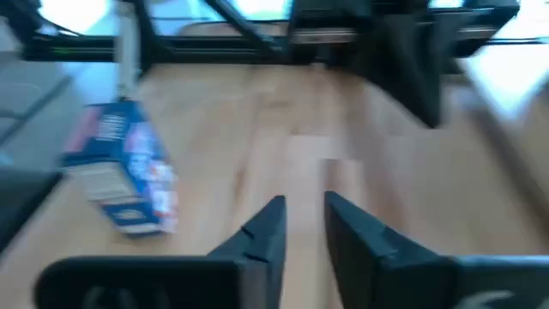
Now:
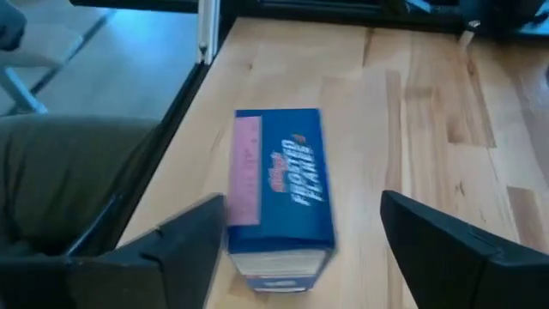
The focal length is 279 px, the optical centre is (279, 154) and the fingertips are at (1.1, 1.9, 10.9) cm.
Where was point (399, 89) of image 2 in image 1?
[264, 103]
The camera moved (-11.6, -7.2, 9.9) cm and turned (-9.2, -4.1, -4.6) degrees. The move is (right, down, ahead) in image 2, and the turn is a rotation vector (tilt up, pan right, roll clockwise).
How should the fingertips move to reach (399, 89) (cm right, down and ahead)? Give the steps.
Match in image 1: (264, 103)
Lens distortion: small
With the camera's turn undone = (264, 103) rotated by (9.2, 4.1, 4.6) degrees = (290, 55)
Parallax in x = 290 − 399 = -109 px
Pixels from centre = 290 − 279 = 11 px
Depth = (focal length × move right − pixels from centre × move ahead) ÷ parallax = (279 × (-11.6) − 11 × 9.9) ÷ (-109) = (-3236.4 − 108.9) ÷ (-109) = -3345.3 ÷ (-109) = 30.7 cm
Right of the camera = (x − centre x) × depth ÷ focal length = (399 − 279) × 30.7 ÷ 279 = 13.2 cm
Down from the camera = (y − centre y) × depth ÷ focal length = (89 − 154) × 30.7 ÷ 279 = -7.2 cm
From the fingertips = (right, down, depth) − fingertips = (13.2, -7.2, 30.7) − (1.1, 1.9, 10.9) = (12.1, -9.1, 19.8) cm
Would the fingertips close on that exact spot? no
